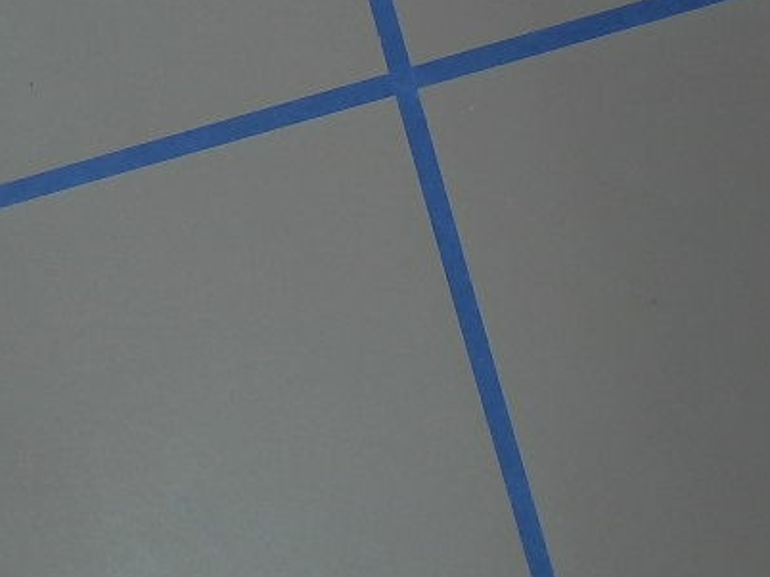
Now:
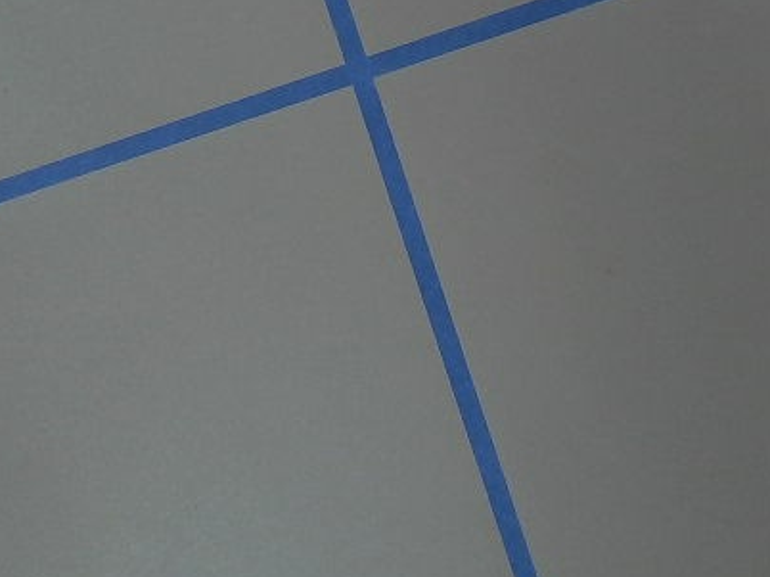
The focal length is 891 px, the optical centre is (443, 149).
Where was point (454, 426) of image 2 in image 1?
[487, 451]
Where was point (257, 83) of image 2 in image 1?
[296, 88]
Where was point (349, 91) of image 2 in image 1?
[392, 101]
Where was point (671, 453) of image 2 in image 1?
[708, 487]
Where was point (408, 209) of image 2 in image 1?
[449, 227]
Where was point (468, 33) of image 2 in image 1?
[519, 46]
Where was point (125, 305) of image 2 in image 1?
[149, 313]
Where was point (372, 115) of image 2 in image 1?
[415, 128]
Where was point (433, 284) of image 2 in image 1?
[471, 305]
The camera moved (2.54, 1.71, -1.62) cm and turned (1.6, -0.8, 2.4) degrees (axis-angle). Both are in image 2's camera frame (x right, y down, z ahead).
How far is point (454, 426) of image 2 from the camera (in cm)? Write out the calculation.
Same point in image 1: (487, 451)
Lens distortion: small
Corrected for the turn = (487, 451) rotated by (-1.6, 0.8, -2.4) degrees = (513, 477)
Disparity in x = 513 − 454 = 59 px
Pixels from centre = 513 − 443 = 70 px
Depth = (focal length × move right − pixels from centre × move ahead) ÷ disparity = (891 × 2.54 − 70 × (-1.62)) ÷ 59 = (2263.14 − (-113.4)) ÷ 59 = 2376.54 ÷ 59 = 40.3 cm
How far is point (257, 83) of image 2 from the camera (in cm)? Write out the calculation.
Same point in image 1: (296, 88)
Lens distortion: small
Corrected for the turn = (296, 88) rotated by (-1.6, 0.8, -2.4) degrees = (307, 119)
Disparity in x = 307 − 257 = 50 px
Pixels from centre = 307 − 443 = -136 px
Depth = (focal length × move right − pixels from centre × move ahead) ÷ disparity = (891 × 2.54 − (-136) × (-1.62)) ÷ 50 = (2263.14 − 220.32) ÷ 50 = 2042.82 ÷ 50 = 40.9 cm
